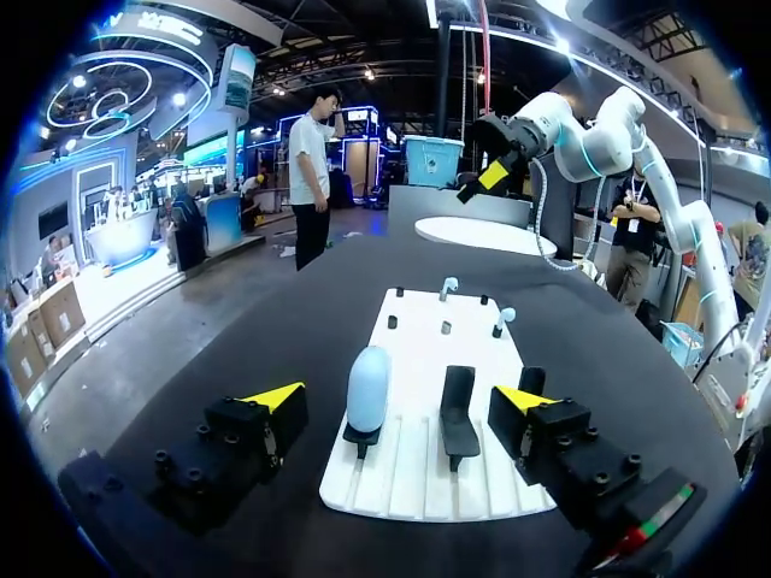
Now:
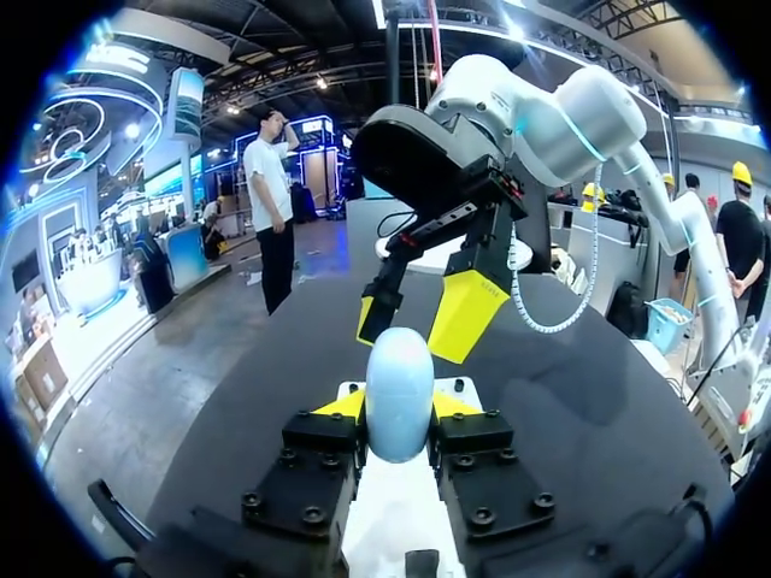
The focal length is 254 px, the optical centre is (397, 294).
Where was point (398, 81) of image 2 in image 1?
[446, 80]
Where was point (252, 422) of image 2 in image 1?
[308, 309]
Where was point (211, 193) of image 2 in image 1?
[250, 169]
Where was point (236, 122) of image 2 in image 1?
[282, 103]
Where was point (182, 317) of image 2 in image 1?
[211, 278]
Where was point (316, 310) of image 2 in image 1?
[365, 253]
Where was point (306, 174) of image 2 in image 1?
[347, 161]
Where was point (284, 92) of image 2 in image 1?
[332, 79]
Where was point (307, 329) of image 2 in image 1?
[358, 263]
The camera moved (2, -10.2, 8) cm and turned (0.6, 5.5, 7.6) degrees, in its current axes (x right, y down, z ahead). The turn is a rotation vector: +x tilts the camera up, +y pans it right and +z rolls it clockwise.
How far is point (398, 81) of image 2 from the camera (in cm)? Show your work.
Match in image 1: (446, 80)
Lens distortion: too large to triangulate
Depth ≈ 212.3 cm
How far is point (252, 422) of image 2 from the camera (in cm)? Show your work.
Match in image 1: (308, 309)
Lens distortion: too large to triangulate
Depth ≈ 22.3 cm
